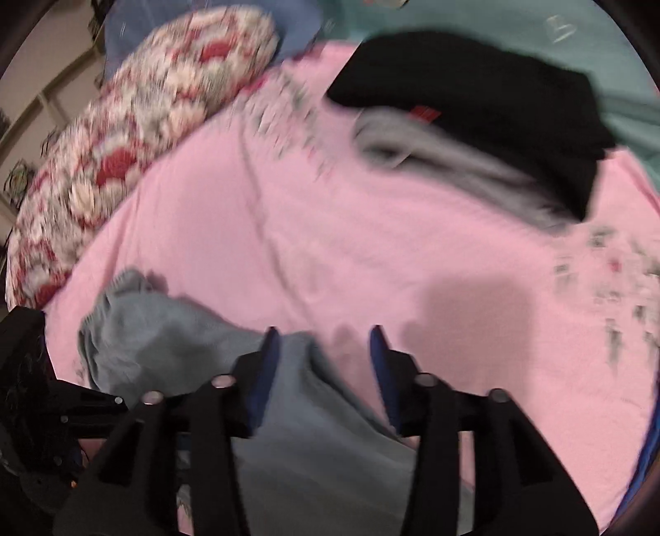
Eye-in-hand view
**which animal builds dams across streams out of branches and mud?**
Beavers build dams out of branches and mud.

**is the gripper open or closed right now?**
It's open

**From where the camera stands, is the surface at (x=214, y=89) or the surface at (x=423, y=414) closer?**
That's the surface at (x=423, y=414).

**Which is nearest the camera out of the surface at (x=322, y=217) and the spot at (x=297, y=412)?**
The spot at (x=297, y=412) is in front.

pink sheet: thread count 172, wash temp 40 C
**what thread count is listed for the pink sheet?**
172

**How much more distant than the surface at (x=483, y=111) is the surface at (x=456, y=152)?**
Something like 39 millimeters.

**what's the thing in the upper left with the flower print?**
It's a floral pillow or cushion with red and cream flowers.

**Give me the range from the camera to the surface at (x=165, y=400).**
Looks like 63 millimeters.

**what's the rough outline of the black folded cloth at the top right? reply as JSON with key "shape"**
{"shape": "roughly rectangular"}

